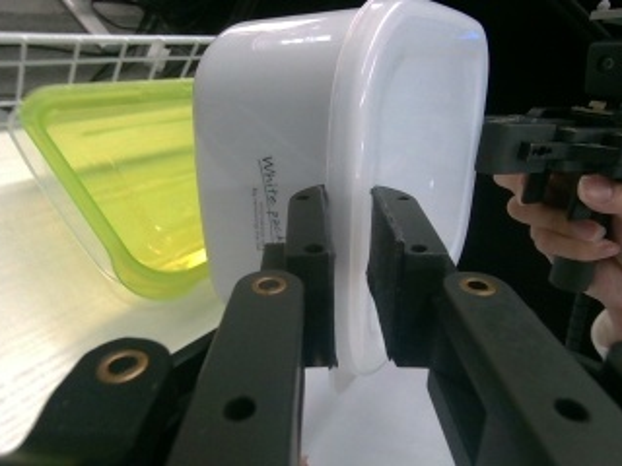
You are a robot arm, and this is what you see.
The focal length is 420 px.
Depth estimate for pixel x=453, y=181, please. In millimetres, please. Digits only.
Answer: 193
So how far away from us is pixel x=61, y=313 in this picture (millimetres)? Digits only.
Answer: 185
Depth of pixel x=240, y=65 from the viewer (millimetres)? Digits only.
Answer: 140
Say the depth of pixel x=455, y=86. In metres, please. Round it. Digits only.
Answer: 0.17
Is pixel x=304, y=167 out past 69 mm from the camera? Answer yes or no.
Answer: Yes.
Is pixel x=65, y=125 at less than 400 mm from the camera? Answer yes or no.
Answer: Yes.
